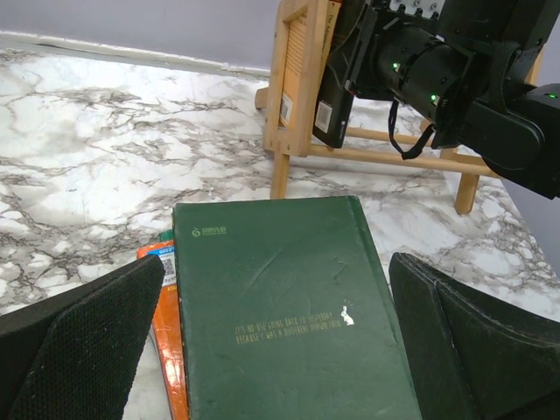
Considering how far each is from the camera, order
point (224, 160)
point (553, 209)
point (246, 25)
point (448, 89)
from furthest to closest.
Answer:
point (553, 209)
point (246, 25)
point (224, 160)
point (448, 89)

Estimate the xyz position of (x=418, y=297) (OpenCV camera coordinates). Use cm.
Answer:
(4.3, 2.7, 11.6)

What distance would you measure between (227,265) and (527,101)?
0.23 meters

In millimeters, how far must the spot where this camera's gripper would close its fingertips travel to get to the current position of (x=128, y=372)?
63

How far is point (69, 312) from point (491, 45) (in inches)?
11.47

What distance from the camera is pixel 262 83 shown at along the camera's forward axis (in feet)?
2.16

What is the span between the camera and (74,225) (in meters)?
0.42

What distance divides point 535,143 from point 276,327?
20.6 cm

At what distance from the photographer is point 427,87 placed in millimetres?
291

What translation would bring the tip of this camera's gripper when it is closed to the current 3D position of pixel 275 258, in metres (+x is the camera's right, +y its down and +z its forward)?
(-0.002, 0.015, 0.124)

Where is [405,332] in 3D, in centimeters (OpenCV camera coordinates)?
(4.3, 4.3, 12.9)

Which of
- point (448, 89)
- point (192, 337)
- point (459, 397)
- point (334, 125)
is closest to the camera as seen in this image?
point (459, 397)

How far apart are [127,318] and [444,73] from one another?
27.3 cm

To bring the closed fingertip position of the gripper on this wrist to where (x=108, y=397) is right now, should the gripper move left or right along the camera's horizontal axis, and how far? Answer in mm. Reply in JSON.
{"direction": "left", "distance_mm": 45}

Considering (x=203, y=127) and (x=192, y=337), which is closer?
(x=192, y=337)

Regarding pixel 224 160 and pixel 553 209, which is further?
pixel 553 209

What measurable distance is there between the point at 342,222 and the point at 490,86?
0.14 meters

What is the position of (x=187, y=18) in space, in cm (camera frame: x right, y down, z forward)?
(-14.1, -29.3, 58.6)

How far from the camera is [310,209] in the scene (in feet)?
0.99

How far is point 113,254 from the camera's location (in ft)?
1.38

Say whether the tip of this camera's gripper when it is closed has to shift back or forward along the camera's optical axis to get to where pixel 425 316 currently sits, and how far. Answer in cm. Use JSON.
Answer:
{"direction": "back", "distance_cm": 3.9}

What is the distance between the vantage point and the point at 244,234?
0.909 feet

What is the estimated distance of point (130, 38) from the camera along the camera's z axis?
593mm

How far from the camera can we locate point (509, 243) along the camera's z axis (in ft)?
2.13

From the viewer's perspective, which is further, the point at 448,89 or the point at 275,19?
the point at 275,19

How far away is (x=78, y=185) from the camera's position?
45.0cm

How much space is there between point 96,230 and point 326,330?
0.30 m
